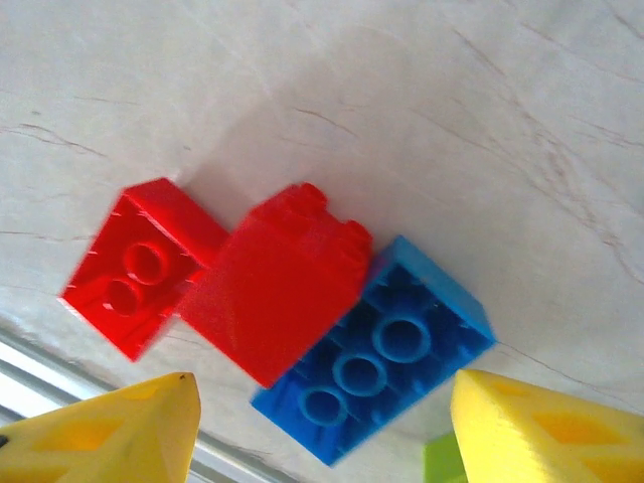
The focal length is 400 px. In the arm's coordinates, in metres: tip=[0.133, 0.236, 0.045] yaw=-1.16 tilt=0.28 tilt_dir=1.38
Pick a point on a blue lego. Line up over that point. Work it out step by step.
Blue lego: at (417, 327)
Going straight down, the gripper lands at: (334, 361)
Gap right in the picture ≈ 0.021 m
Gap up in the picture ≈ 0.010 m
Picture right, in the arm's axes = (cos(yaw), sin(yaw)) = (cos(-1.16), sin(-1.16)) = (0.399, -0.917)
Picture up, in the arm's axes = (-sin(yaw), cos(yaw)) = (0.917, 0.399)
Move = gap right * picture right + gap up * picture up = 0.021 * (0.399, -0.917) + 0.010 * (0.917, 0.399) = (0.018, -0.015) m
New position = tip + move = (0.133, 0.236) + (0.018, -0.015) = (0.151, 0.221) m
Length of the move = sqrt(0.018^2 + (-0.015)^2) = 0.023 m
Lined up to begin with (within 0.02 m)? 0.023 >= 0.02, so no
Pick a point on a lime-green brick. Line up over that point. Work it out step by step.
Lime-green brick: at (444, 463)
Going straight down, the gripper lands at: (334, 361)
Gap right in the picture ≈ 0.032 m
Gap up in the picture ≈ -0.044 m
Picture right, in the arm's axes = (cos(yaw), sin(yaw)) = (cos(-1.16), sin(-1.16)) = (0.399, -0.917)
Picture up, in the arm's axes = (-sin(yaw), cos(yaw)) = (0.917, 0.399)
Move = gap right * picture right + gap up * picture up = 0.032 * (0.399, -0.917) + (-0.044) * (0.917, 0.399) = (-0.028, -0.047) m
New position = tip + move = (0.133, 0.236) + (-0.028, -0.047) = (0.105, 0.189) m
Length of the move = sqrt((-0.028)^2 + (-0.047)^2) = 0.055 m
Lined up to begin with (within 0.02 m)? 0.055 >= 0.02, so no
